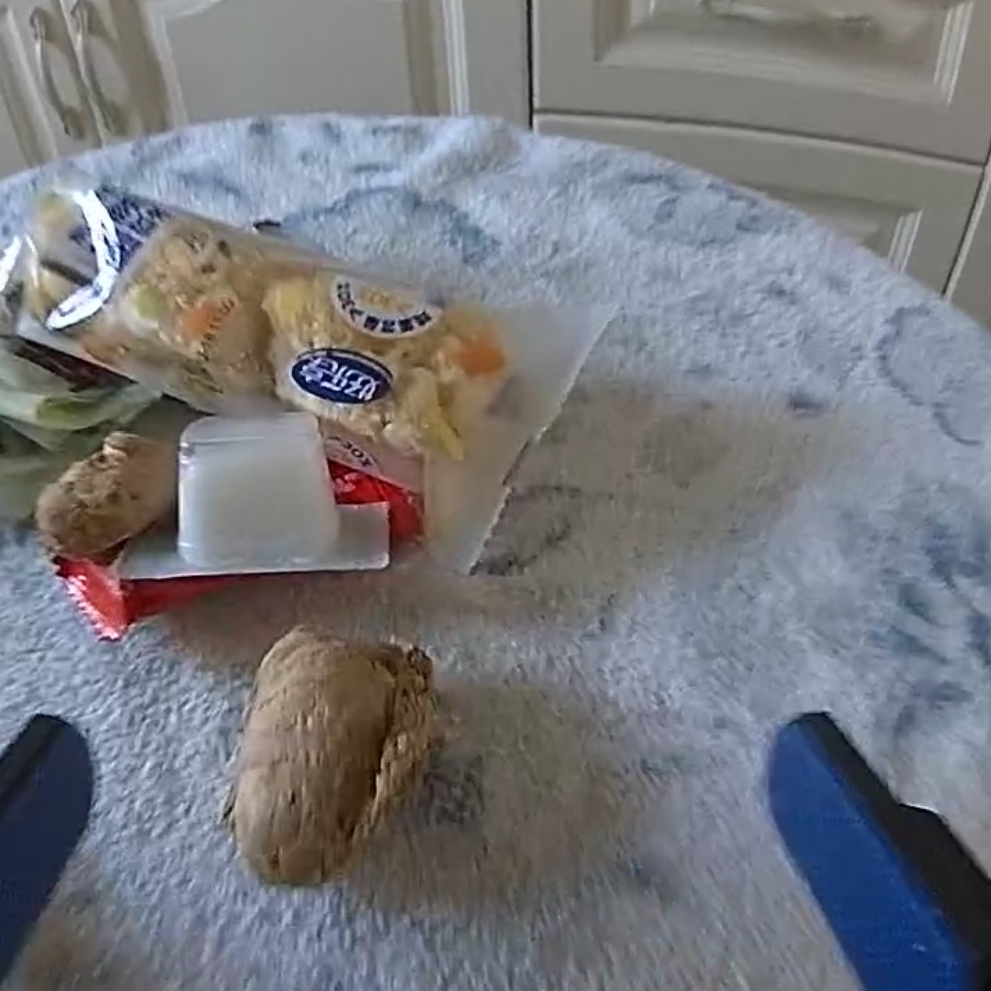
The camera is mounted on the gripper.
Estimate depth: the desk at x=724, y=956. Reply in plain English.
The distance from the camera to the desk is 11.5 cm.

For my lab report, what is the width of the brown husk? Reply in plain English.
In reality, the brown husk is 2.8 cm wide.

